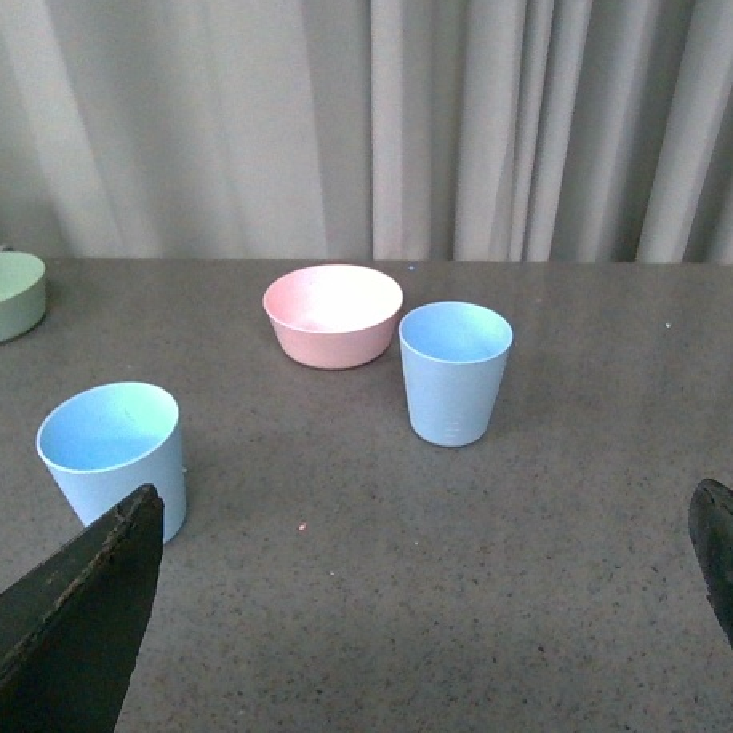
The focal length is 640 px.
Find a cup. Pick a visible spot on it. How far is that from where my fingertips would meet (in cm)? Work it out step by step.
Where the fingertips would meet: at (421, 499), depth ≈ 10.0 cm
Cup: at (455, 344), depth ≈ 47.5 cm
Ahead = object depth - fingertip depth = 47.5 - 10.0 = 37.5 cm
Right of the fingertips ≈ 5.4 cm
Down from the fingertips ≈ -3.1 cm
Total distance = √(ahead² + right² + down²) = √(37.5² + 5.4² + (-3.1)²) = 38.0 cm
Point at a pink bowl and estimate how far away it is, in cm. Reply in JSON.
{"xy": [333, 312], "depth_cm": 60.5}
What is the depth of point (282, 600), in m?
0.35
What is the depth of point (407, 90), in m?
0.60
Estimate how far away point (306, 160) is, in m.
0.66
